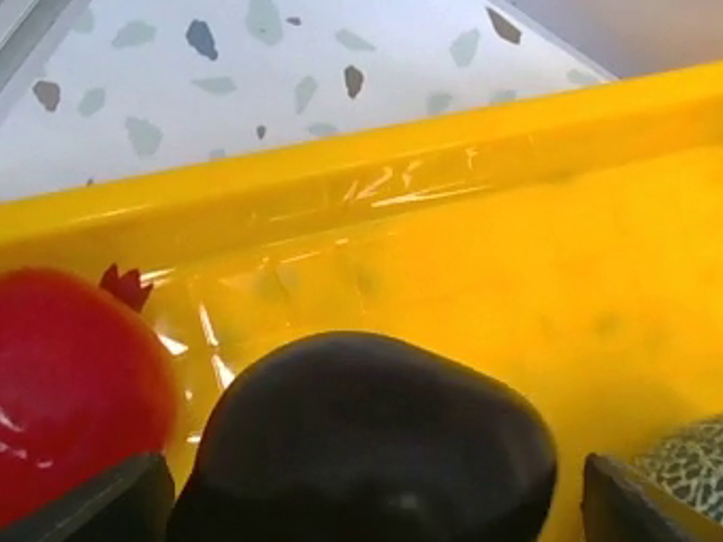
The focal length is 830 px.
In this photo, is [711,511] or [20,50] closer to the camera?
[711,511]

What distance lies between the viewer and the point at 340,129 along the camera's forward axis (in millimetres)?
315

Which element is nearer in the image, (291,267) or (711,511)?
(711,511)

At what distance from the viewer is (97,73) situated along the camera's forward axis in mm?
305

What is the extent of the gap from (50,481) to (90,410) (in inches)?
0.81

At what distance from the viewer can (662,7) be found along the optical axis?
0.313 metres

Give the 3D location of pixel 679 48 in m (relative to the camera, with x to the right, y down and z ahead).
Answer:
(0.125, -0.087, 0.324)

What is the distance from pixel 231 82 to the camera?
31.2cm

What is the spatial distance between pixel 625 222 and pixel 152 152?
0.180 meters

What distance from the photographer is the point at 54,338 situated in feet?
0.718

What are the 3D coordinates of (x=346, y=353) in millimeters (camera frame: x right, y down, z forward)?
(-2, 15, 145)

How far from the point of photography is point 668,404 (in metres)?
0.311

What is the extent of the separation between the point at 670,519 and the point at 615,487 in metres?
0.017

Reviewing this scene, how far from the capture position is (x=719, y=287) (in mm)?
323

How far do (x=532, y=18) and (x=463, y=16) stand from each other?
0.031 metres

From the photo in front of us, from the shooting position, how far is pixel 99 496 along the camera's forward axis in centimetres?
11.9

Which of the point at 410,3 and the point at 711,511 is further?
the point at 410,3

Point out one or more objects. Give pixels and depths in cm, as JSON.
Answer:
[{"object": "dark purple-black fruit", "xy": [361, 532], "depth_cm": 12.1}, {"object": "red fruits", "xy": [22, 393], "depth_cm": 21.3}]
